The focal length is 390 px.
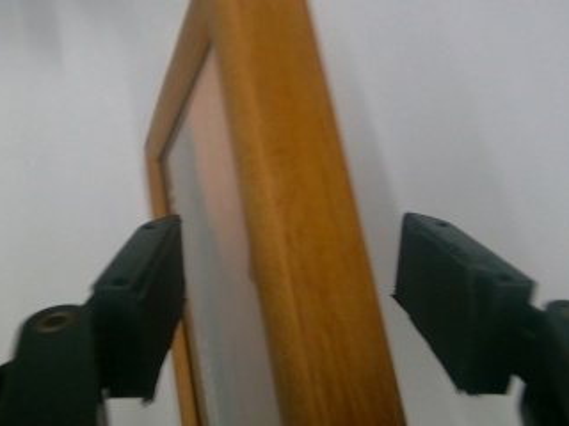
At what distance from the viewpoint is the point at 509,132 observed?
0.636ft

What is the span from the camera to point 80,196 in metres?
0.186

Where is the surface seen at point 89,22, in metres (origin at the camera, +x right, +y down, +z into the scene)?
(-0.104, -0.102, 0.198)

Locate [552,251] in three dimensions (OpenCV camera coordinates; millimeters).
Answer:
(123, 18, 187)

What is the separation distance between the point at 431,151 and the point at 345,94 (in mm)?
50

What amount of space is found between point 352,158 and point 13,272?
176 mm

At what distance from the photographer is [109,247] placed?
183 millimetres

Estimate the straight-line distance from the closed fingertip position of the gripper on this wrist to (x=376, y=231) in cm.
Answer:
8.5

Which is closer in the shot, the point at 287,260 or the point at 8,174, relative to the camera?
the point at 287,260

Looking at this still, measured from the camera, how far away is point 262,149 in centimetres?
7.5

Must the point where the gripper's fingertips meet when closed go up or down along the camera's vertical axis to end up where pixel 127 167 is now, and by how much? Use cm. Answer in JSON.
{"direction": "up", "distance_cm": 2.9}

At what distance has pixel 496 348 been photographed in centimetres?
7.0

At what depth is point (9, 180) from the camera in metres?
0.186

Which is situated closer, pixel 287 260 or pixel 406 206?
pixel 287 260

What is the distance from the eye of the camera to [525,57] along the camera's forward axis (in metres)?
0.199

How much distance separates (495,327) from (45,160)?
203 mm

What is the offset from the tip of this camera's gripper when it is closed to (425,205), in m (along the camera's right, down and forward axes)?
(0.066, -0.010, 0.076)

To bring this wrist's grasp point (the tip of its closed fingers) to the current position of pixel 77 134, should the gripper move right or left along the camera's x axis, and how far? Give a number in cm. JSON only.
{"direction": "left", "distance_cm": 10.6}

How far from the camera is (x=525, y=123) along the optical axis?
7.66 inches

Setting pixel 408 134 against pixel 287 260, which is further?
pixel 408 134

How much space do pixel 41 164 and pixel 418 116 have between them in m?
0.190

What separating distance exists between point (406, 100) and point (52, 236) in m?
0.187

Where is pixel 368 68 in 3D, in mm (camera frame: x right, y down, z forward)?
(42, -73, 197)

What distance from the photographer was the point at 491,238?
0.187m

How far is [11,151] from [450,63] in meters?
0.227
